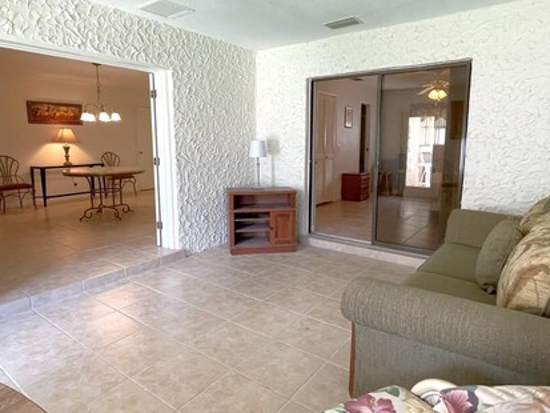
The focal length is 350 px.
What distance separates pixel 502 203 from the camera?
10.6 feet

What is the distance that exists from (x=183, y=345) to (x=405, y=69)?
10.9 ft

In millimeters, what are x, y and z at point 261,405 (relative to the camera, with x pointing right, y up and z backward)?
(-68, -1001, -1797)

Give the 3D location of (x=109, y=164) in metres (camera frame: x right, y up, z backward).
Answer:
(-3.80, 0.99, -7.87)

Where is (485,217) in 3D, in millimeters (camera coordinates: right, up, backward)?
(1772, -86, -2945)

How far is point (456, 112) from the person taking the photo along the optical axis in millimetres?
3437

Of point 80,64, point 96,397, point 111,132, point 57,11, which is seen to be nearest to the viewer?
point 96,397

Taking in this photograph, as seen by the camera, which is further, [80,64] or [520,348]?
[80,64]

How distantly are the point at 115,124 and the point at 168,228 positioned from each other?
5.37 metres

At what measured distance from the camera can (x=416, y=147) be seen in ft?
13.0

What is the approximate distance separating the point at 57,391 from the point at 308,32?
3755 mm

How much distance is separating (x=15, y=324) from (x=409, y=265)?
3.53 metres

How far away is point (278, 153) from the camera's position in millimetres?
4614

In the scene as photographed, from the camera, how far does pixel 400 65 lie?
354 cm

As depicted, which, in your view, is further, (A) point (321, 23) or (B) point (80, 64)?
(B) point (80, 64)

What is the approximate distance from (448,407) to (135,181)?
27.4ft

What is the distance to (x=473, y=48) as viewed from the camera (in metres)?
3.14

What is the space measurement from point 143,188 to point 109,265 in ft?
18.5

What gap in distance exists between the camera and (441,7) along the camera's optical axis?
118 inches

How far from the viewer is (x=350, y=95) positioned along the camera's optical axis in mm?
6783

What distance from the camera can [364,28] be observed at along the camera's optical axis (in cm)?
360

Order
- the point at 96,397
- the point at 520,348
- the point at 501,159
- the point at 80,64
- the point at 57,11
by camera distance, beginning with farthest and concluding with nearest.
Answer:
the point at 80,64, the point at 501,159, the point at 57,11, the point at 96,397, the point at 520,348

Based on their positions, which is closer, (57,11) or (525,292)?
(525,292)
